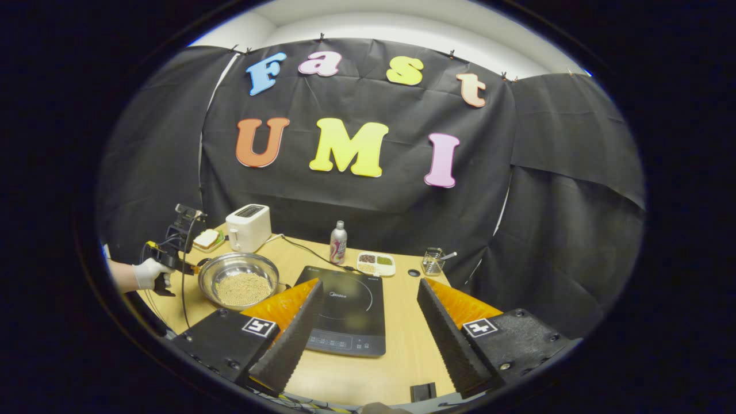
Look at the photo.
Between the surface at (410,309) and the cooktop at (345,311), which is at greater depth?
the surface at (410,309)
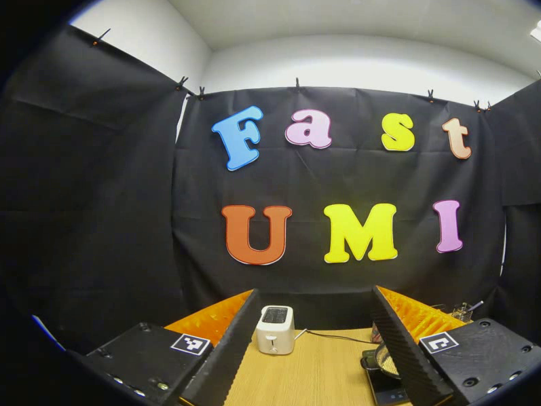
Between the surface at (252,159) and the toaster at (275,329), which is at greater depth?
the surface at (252,159)
